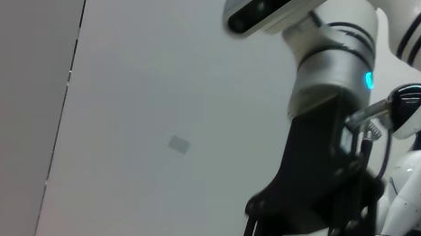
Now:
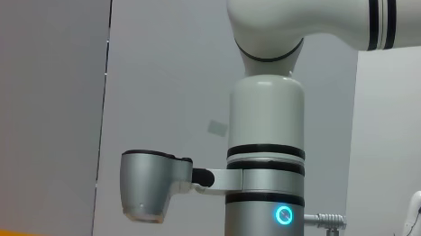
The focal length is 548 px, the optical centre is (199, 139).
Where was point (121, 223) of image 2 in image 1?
[66, 231]
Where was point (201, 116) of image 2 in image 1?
[163, 130]
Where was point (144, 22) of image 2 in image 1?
[117, 28]
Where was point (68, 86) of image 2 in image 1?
[29, 82]
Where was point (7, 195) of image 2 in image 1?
out of view
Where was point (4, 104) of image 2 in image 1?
out of view
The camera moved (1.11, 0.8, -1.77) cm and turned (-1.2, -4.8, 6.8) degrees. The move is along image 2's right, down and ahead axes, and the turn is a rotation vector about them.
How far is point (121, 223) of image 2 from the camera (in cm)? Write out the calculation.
Match in image 1: (66, 231)
Lens distortion: small
With the camera's turn undone = (66, 231) rotated by (1.2, 4.8, -6.8) degrees = (125, 230)
Disparity in y = 230 - 223 = 7 px, too small to triangulate
Estimated depth ≈ 90.5 cm
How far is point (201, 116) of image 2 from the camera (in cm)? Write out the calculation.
Match in image 1: (163, 130)
Lens distortion: small
With the camera's turn undone = (163, 130) rotated by (1.2, 4.8, -6.8) degrees = (207, 120)
Disparity in x = 207 - 201 = 6 px, too small to triangulate
Estimated depth ≈ 87.3 cm
